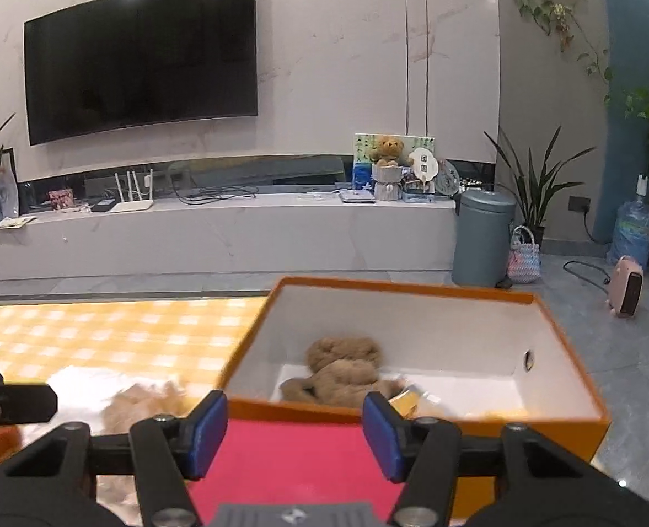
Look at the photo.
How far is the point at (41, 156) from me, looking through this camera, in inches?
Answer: 70.8 inches.
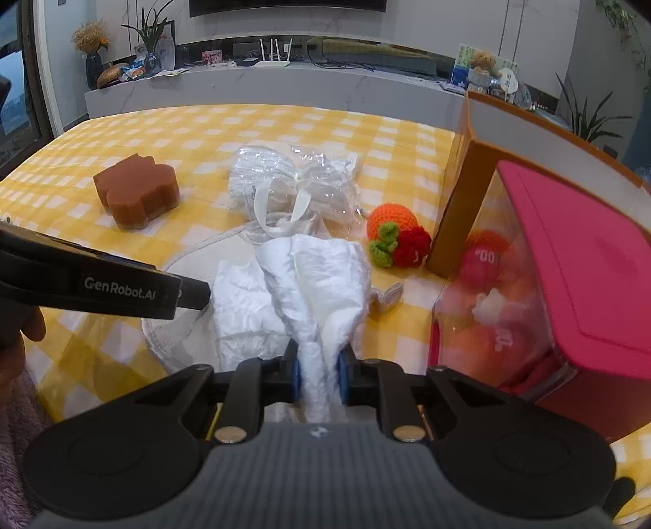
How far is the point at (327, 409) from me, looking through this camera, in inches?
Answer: 4.1 inches.
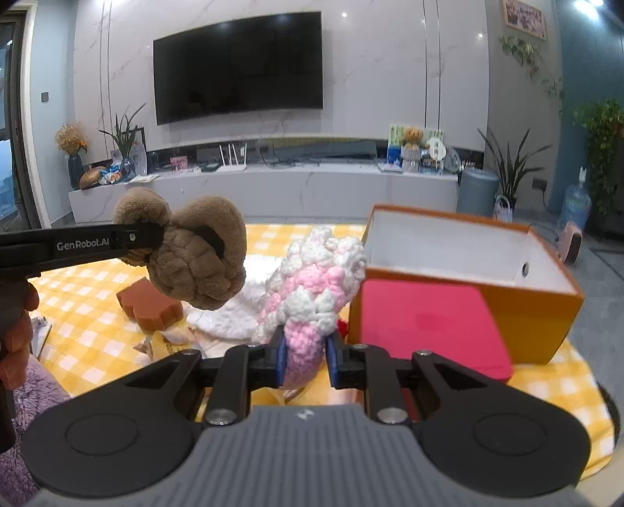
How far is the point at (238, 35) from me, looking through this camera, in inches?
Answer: 56.0 inches.
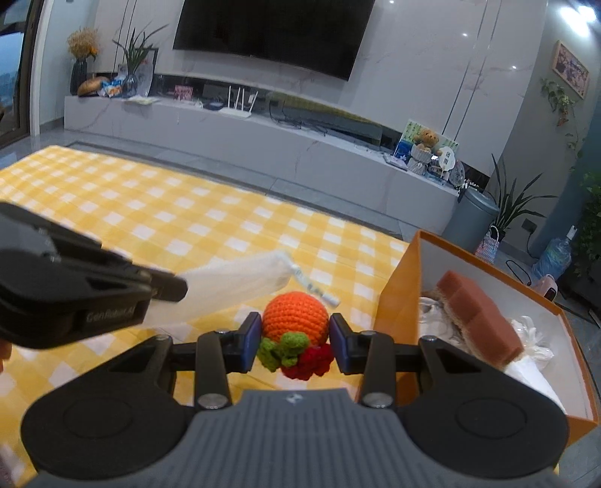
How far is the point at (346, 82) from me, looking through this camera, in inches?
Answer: 59.0 inches.
